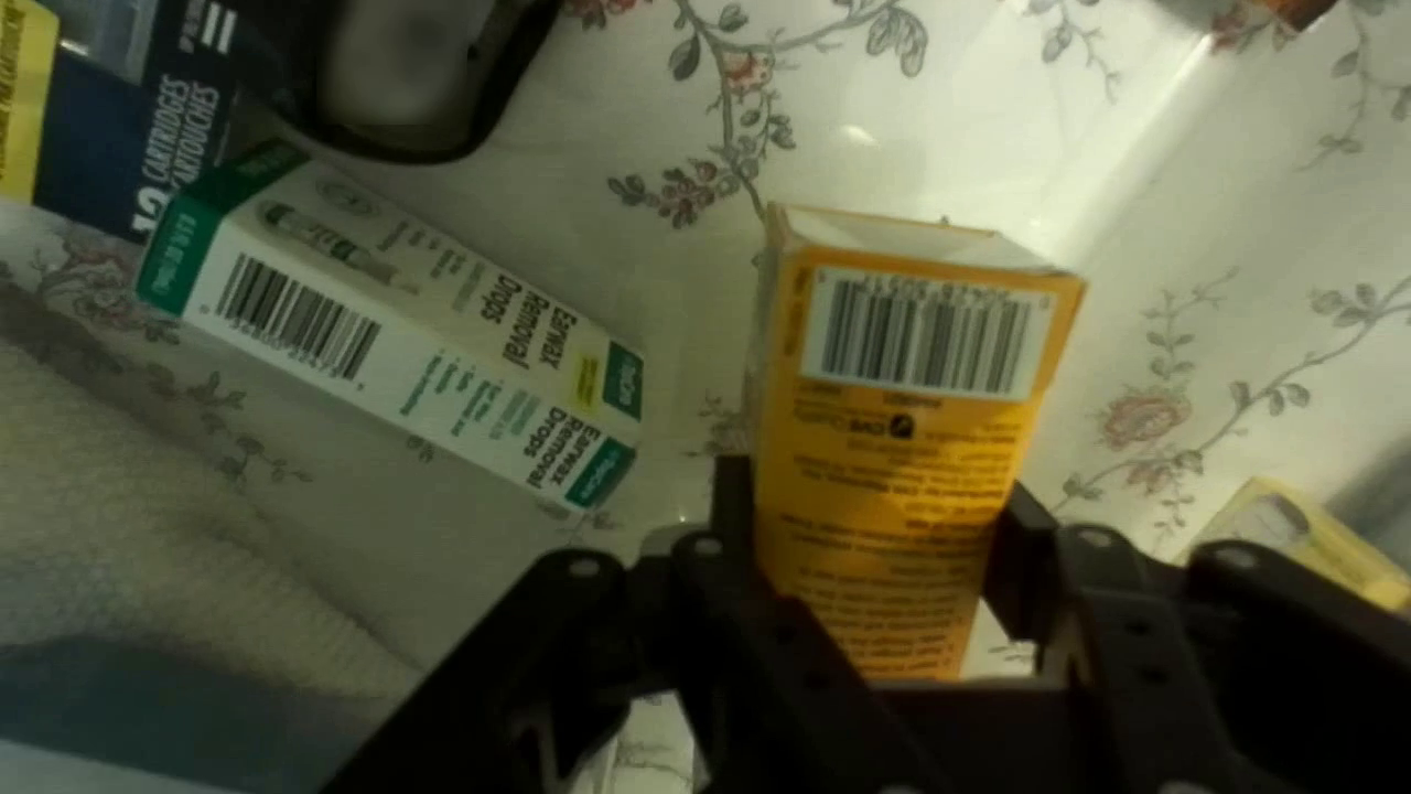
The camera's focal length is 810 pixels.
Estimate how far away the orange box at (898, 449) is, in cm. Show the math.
True size ≈ 4.6 cm
Endpoints: (754, 431), (1021, 466)
Size in pixels = √((1021 - 754)² + (466 - 431)²) = 269 px
Depth = focal length · true size / size in pixels = 810 · 4.6 / 269 = 13.9 cm
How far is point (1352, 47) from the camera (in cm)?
19.1
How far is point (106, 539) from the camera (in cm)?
18.8
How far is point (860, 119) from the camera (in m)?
0.197
